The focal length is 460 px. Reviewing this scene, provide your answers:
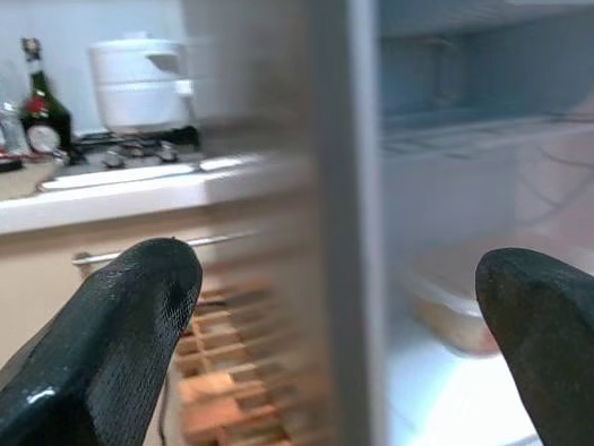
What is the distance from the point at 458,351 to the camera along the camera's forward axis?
408 millimetres

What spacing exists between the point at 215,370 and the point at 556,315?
45.8cm

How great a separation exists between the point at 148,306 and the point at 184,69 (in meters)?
0.901

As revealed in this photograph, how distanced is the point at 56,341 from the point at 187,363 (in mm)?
479

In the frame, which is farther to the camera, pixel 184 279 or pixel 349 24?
pixel 349 24

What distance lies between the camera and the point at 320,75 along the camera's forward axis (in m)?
0.198

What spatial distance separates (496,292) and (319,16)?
143 millimetres

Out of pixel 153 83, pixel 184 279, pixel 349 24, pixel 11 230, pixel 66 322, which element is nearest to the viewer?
pixel 66 322

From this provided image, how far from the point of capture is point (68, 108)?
104.0 cm

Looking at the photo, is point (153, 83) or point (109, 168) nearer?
point (109, 168)

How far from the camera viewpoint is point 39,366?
0.059 meters

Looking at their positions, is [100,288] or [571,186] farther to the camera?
[571,186]

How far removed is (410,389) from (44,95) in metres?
0.919

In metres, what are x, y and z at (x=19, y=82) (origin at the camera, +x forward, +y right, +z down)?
(0.926, -0.559, -0.284)

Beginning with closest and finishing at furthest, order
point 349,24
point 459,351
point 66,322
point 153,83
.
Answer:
1. point 66,322
2. point 349,24
3. point 459,351
4. point 153,83

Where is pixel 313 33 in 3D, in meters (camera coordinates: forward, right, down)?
(0.193, 0.007, -0.080)

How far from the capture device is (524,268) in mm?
85

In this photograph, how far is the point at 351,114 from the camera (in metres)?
0.204

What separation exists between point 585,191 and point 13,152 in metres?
1.003

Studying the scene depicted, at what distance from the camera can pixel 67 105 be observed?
3.404 ft

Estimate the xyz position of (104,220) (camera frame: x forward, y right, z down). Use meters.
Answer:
(0.607, -0.252, -0.004)

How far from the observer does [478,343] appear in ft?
1.303

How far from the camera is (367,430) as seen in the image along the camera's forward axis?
26.5 centimetres
